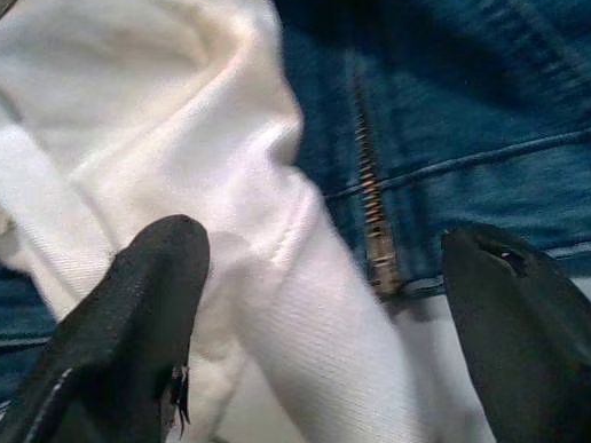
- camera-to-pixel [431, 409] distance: 10.9 cm
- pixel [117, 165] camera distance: 12.1 cm
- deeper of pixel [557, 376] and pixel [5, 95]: pixel [5, 95]
